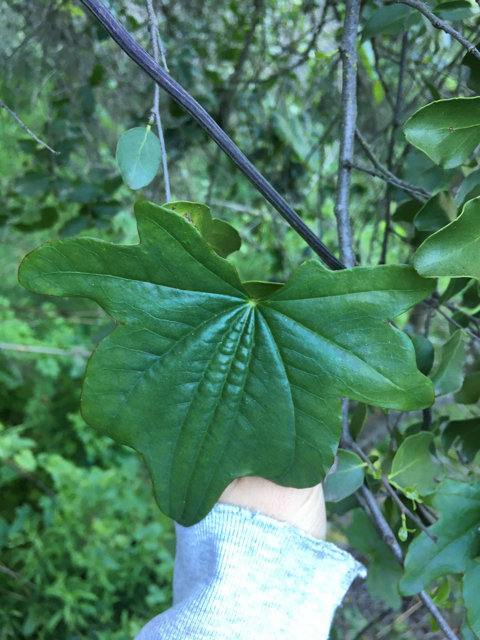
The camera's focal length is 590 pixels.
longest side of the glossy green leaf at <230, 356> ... 0.234m
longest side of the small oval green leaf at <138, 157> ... 0.037m
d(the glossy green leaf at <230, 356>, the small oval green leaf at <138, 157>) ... 0.131m
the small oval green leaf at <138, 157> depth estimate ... 0.354m
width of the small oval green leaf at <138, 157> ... 0.026m
